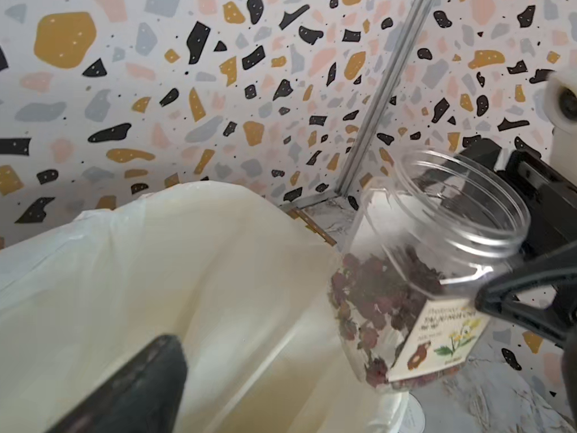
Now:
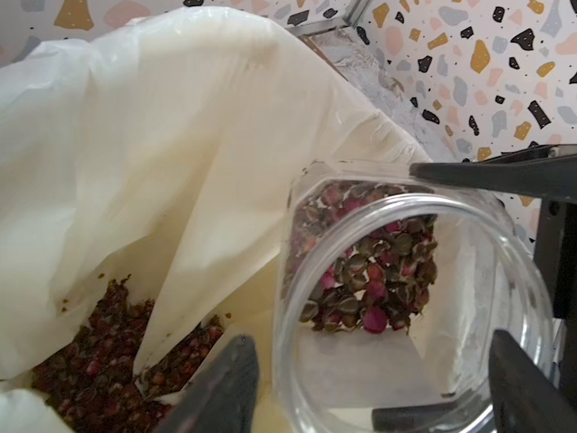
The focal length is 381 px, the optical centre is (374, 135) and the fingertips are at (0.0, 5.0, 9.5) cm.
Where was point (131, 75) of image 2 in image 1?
[137, 231]
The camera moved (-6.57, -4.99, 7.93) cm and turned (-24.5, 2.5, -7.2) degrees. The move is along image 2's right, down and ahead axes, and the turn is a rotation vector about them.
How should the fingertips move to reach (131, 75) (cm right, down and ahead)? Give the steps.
Same point in image 1: (137, 231)
Lens distortion: small, but non-square pixels can throw off triangulation
Depth ≈ 20.7 cm
Right of the camera ≈ -13.2 cm
Down from the camera ≈ -3.1 cm
From the fingertips = (right, down, depth) - fingertips = (-13.2, -3.1, 20.7) - (0.0, 5.0, 9.5) = (-13.2, -8.1, 11.2) cm
If I closed now, would that point be between the fingertips? no
